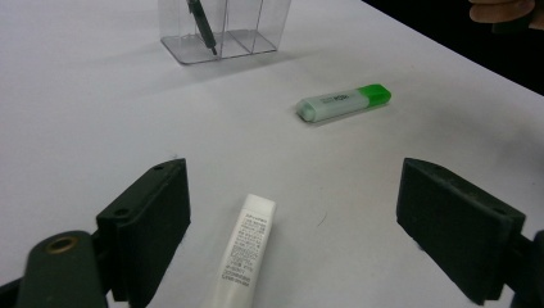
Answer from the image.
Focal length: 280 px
Q: Tell me the distance from the viewpoint to the dark pen at (199, 14). (in centimetres)
A: 24.8 centimetres
Q: What's the spatial distance between the dark pen at (199, 14) and the white tube at (232, 286)? (in centimetres)
A: 22.6 centimetres
Q: Looking at the green-capped highlighter, how wide is it? (in centimetres)
A: 2.2 centimetres
Q: Looking at this photo, what's the depth of the white tube at (232, 286)? (in centimetres)
A: 12.7 centimetres
